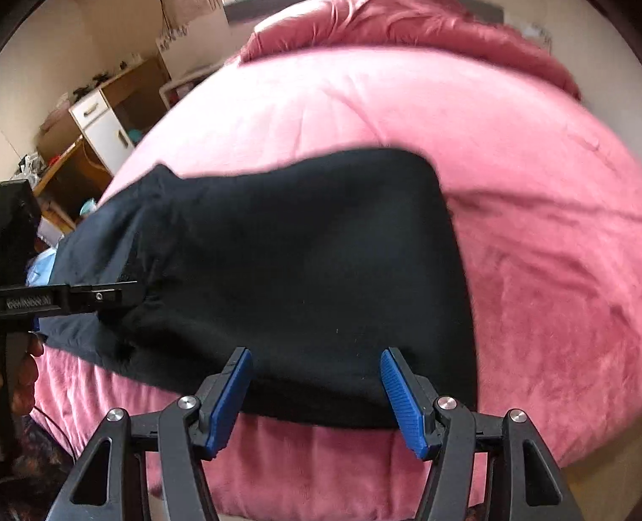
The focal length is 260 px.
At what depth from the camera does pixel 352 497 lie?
110 millimetres

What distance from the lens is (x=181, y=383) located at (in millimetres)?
142

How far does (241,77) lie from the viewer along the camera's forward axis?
640 mm

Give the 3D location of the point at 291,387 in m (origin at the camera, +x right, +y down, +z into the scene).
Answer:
(-0.015, 0.066, 0.125)

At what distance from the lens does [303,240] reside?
0.510ft

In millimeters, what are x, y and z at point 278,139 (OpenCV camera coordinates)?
(-54, -158, 309)

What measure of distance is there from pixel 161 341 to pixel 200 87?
939 millimetres

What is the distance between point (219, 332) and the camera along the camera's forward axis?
0.476 feet

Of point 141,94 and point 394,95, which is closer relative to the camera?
point 394,95

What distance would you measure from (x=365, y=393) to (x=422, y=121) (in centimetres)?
34.0

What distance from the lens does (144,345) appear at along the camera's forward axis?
0.155 metres

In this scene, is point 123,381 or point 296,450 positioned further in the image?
point 123,381

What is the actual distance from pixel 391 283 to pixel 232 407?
9.4 cm

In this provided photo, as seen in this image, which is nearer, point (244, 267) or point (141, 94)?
point (244, 267)

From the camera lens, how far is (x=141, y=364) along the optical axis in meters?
0.152

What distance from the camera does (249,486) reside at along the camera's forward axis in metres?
0.119

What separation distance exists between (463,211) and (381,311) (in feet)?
0.486

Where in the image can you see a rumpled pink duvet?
(402, 26)

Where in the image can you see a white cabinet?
(103, 123)
